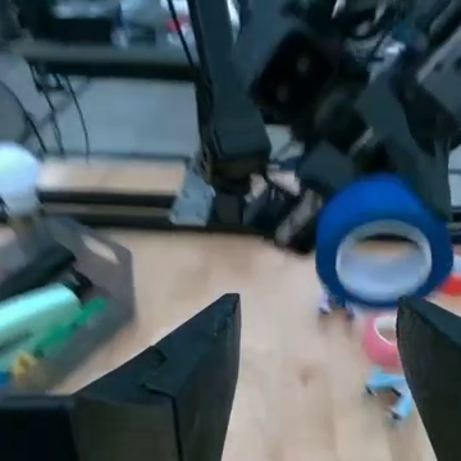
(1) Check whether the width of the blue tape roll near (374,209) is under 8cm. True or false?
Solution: True
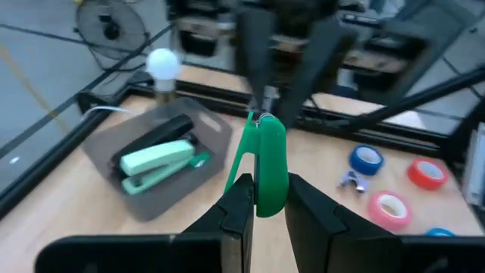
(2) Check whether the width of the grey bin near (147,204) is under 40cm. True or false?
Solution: True
